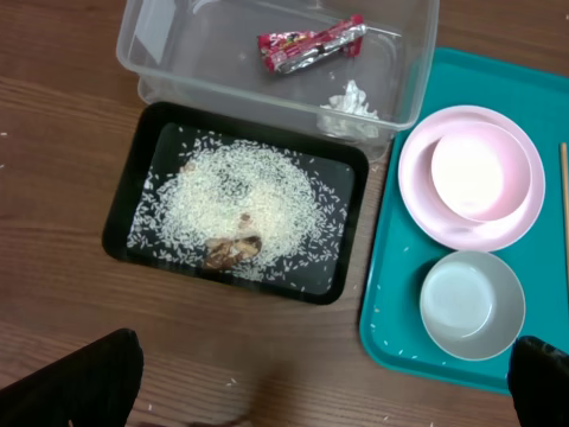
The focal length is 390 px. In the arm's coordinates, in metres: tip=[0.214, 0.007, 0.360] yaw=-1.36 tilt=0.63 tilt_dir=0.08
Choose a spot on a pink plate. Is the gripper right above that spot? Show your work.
Pink plate: pixel (464, 235)
Spot straight below the gripper: (296, 293)
Offset right in the picture ~ 0.204 m
Offset up in the picture ~ 0.072 m
Picture right, in the arm's axes = (cos(yaw), sin(yaw)) = (cos(-1.36), sin(-1.36)) = (0.209, -0.978)
Picture up, in the arm's axes = (-sin(yaw), cos(yaw)) = (0.978, 0.209)
Move = offset right * picture right + offset up * picture up = 0.204 * (0.209, -0.978) + 0.072 * (0.978, 0.209) = (0.113, -0.184) m
Target = tip + move = (0.214, 0.007) + (0.113, -0.184) = (0.327, -0.177) m
Length of the move = sqrt(0.113**2 + (-0.184)**2) = 0.216 m
Lined up (within 0.02 m)? 0.216 >= 0.02, so no
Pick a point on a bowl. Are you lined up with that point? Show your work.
Bowl: pixel (472, 292)
Spot straight below the gripper: (296, 293)
Offset right in the picture ~ 0.213 m
Offset up in the picture ~ 0.003 m
Picture right, in the arm's axes = (cos(yaw), sin(yaw)) = (cos(-1.36), sin(-1.36)) = (0.209, -0.978)
Picture up, in the arm's axes = (-sin(yaw), cos(yaw)) = (0.978, 0.209)
Move = offset right * picture right + offset up * picture up = 0.213 * (0.209, -0.978) + 0.003 * (0.978, 0.209) = (0.047, -0.208) m
Target = tip + move = (0.214, 0.007) + (0.047, -0.208) = (0.261, -0.201) m
Length of the move = sqrt(0.047**2 + (-0.208)**2) = 0.213 m
Lined up (within 0.02 m)? 0.213 >= 0.02, so no
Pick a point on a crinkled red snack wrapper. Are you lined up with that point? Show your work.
Crinkled red snack wrapper: pixel (295, 55)
Spot straight below the gripper: (296, 293)
Offset right in the picture ~ -0.008 m
Offset up in the picture ~ 0.278 m
Picture right, in the arm's axes = (cos(yaw), sin(yaw)) = (cos(-1.36), sin(-1.36)) = (0.209, -0.978)
Picture up, in the arm's axes = (-sin(yaw), cos(yaw)) = (0.978, 0.209)
Move = offset right * picture right + offset up * picture up = -0.008 * (0.209, -0.978) + 0.278 * (0.978, 0.209) = (0.270, 0.066) m
Target = tip + move = (0.214, 0.007) + (0.270, 0.066) = (0.484, 0.073) m
Length of the move = sqrt(0.270**2 + 0.066**2) = 0.278 m
Lined up (within 0.02 m)? 0.278 >= 0.02, so no
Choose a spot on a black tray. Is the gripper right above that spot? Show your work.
Black tray: pixel (332, 160)
Spot straight below the gripper: (296, 293)
Offset right in the picture ~ 0.041 m
Offset up in the picture ~ 0.164 m
Picture right, in the arm's axes = (cos(yaw), sin(yaw)) = (cos(-1.36), sin(-1.36)) = (0.209, -0.978)
Picture up, in the arm's axes = (-sin(yaw), cos(yaw)) = (0.978, 0.209)
Move = offset right * picture right + offset up * picture up = 0.041 * (0.209, -0.978) + 0.164 * (0.978, 0.209) = (0.169, -0.006) m
Target = tip + move = (0.214, 0.007) + (0.169, -0.006) = (0.383, 0.001) m
Length of the move = sqrt(0.169**2 + (-0.006)**2) = 0.169 m
Lined up (within 0.02 m)? 0.169 >= 0.02, so no
